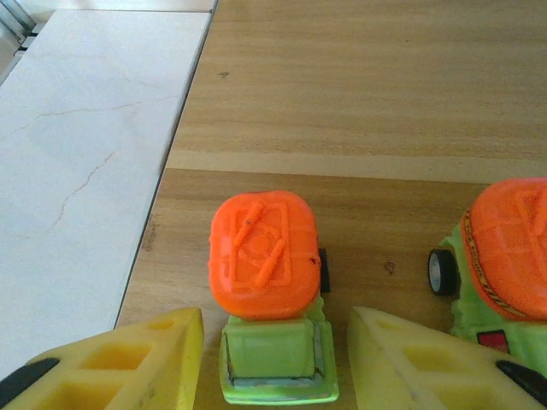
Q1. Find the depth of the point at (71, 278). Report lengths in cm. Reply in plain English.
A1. Measured from the camera, the point at (71, 278) is 29.5 cm away.

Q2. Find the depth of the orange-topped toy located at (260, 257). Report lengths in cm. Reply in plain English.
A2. Measured from the camera, the orange-topped toy located at (260, 257) is 7.1 cm away.

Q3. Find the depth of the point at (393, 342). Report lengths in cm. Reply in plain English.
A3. Measured from the camera, the point at (393, 342) is 7.0 cm away.

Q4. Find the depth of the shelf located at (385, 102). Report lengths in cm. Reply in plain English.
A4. Measured from the camera, the shelf located at (385, 102) is 12.8 cm away.

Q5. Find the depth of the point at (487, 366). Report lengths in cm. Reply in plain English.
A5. Measured from the camera, the point at (487, 366) is 6.1 cm away.

